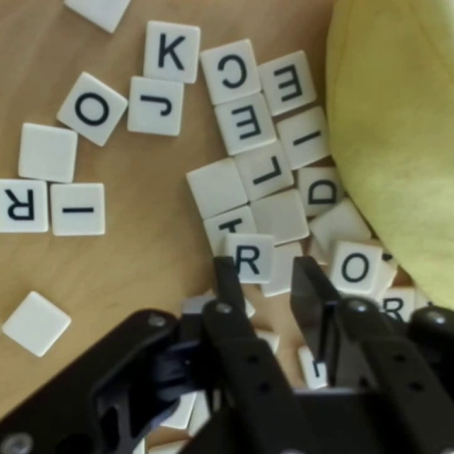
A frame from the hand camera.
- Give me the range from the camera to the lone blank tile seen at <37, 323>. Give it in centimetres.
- 17.6 cm from the camera.
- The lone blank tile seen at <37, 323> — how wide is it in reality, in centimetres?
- About 1.9 cm across.
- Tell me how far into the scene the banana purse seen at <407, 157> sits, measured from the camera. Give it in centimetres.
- I'd say 14.9 cm.
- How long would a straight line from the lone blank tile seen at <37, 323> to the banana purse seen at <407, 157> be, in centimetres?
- Roughly 14.3 cm in a straight line.
